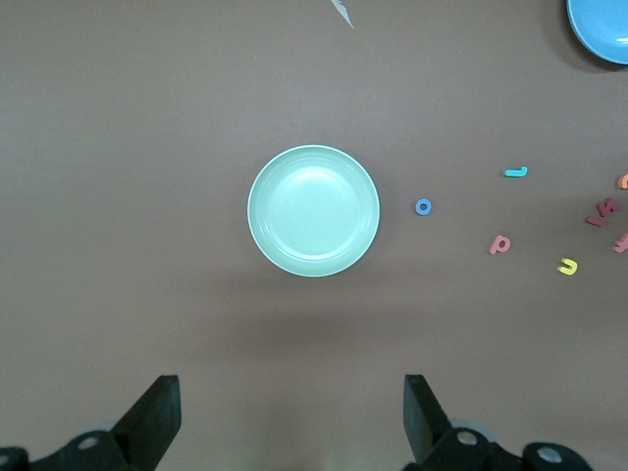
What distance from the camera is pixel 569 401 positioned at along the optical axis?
25.18 inches

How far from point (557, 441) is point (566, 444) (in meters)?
0.02

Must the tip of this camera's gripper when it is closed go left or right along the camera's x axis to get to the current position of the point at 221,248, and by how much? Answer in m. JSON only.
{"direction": "left", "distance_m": 0.141}

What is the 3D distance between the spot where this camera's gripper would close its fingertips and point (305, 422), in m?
0.54

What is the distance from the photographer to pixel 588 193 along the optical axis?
58.7cm

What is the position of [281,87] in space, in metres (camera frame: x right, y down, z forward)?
(-0.053, -0.225, 0.562)

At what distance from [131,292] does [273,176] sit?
0.979 feet

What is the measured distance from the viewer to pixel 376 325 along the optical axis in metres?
0.62

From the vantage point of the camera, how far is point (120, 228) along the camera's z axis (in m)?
0.59

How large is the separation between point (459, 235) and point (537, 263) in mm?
135

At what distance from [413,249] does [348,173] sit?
0.16 meters

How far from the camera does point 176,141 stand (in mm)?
574

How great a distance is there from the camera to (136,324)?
0.62m

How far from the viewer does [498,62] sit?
0.56 metres

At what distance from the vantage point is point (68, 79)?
1.838 ft

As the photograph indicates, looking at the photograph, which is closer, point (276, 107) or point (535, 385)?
point (276, 107)

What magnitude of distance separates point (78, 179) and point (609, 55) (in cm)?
80.7

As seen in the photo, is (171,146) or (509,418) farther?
(509,418)

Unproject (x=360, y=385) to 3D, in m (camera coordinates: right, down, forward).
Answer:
(0.073, 0.243, 0.634)

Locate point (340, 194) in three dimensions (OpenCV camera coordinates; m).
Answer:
(0.035, -0.068, 0.580)

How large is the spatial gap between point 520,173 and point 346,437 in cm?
51.7

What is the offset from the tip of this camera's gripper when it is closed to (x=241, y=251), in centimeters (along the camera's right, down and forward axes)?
(-10.8, -4.3, 43.6)

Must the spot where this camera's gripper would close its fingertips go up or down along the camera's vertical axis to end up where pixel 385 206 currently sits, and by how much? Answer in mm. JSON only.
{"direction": "up", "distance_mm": 114}

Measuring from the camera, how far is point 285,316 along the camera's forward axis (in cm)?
61.7

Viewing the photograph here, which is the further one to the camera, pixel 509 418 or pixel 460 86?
pixel 509 418
